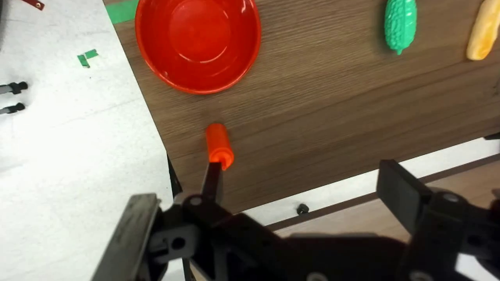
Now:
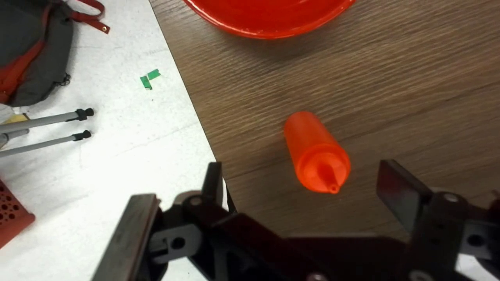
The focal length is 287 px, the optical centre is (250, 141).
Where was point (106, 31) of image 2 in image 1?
[40, 7]
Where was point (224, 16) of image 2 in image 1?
[174, 80]
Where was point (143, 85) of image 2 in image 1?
[80, 63]
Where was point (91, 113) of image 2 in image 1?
[25, 86]
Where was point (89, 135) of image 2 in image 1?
[22, 107]
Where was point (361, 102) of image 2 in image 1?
[248, 119]
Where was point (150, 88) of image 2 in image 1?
[87, 66]
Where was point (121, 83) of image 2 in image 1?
[57, 59]
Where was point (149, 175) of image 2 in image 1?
[86, 145]
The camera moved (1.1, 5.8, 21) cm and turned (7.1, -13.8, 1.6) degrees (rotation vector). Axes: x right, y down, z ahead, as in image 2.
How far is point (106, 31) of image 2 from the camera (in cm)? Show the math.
In image 1: (40, 7)
Lens distortion: small
Corrected for the turn = (40, 7) rotated by (-7.1, 13.8, -1.6) degrees = (136, 66)
Disparity in y = 66 - 31 = 35 px
Pixels from centre = 66 - 141 = -75 px
Depth = (focal length · move down - pixels from centre · move ahead) / disparity = (287 · 5.8 - (-75) · 21) / 35 = (1664.6 - (-1575)) / 35 = 3239.6 / 35 = 92.6 cm
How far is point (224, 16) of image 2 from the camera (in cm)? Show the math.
In image 1: (174, 80)
Lens distortion: small
Corrected for the turn = (174, 80) rotated by (-7.1, 13.8, -1.6) degrees = (245, 119)
Disparity in y = 119 - 16 = 103 px
Pixels from centre = 119 - 141 = -22 px
Depth = (focal length · move down - pixels from centre · move ahead) / disparity = (287 · 5.8 - (-22) · 21) / 103 = (1664.6 - (-462)) / 103 = 2126.6 / 103 = 20.6 cm
